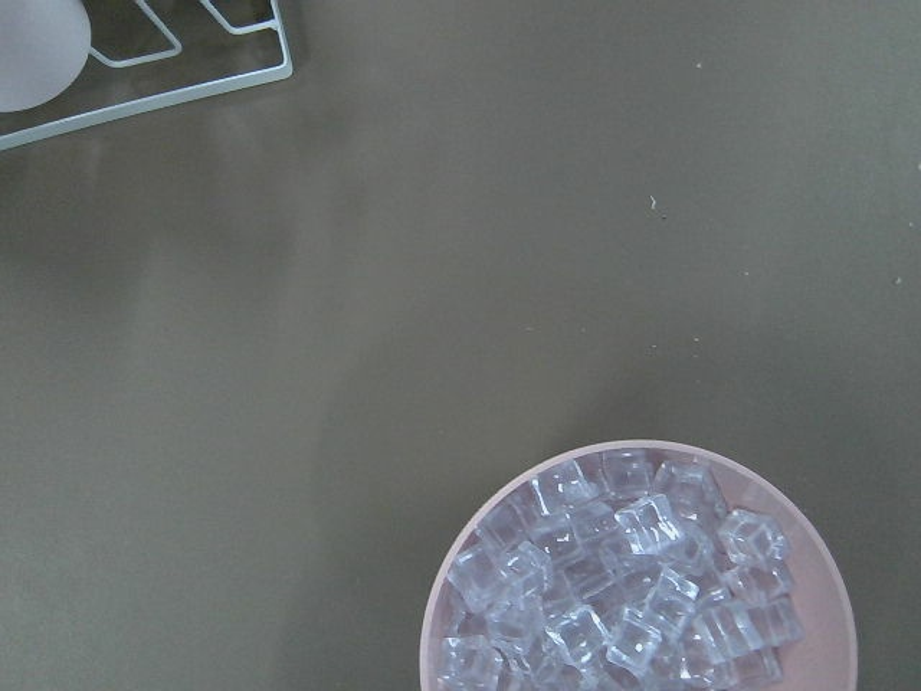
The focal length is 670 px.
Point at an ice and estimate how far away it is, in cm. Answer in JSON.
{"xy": [753, 539], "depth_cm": 32.9}
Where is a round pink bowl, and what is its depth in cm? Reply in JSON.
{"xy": [820, 662], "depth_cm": 31.8}
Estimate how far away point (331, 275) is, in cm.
39.4
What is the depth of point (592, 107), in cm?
39.6
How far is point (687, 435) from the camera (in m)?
0.398
